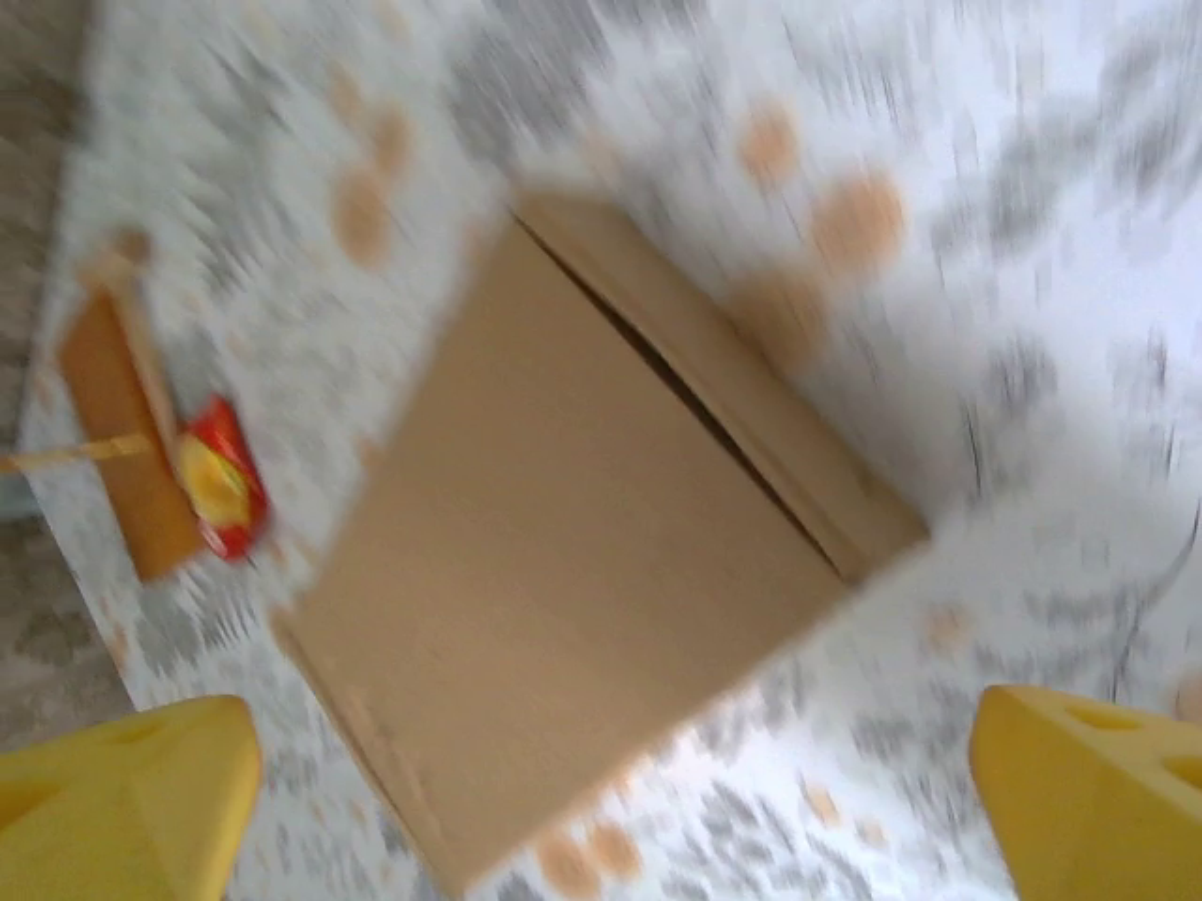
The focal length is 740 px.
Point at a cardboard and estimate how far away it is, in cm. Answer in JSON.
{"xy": [603, 515], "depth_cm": 23.6}
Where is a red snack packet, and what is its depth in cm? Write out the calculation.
Position in the image: (218, 477)
Edges: (197, 420), (248, 551)
Span in pixels = sqrt((248 - 197)**2 + (551 - 420)**2) = 141 px
Real span ~ 9.2 cm
Depth = focal length * real span / span in pixels = 740 * 9.2 / 141 = 48.3 cm
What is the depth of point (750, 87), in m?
0.229
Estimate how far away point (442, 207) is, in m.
0.321
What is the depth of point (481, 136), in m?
0.299
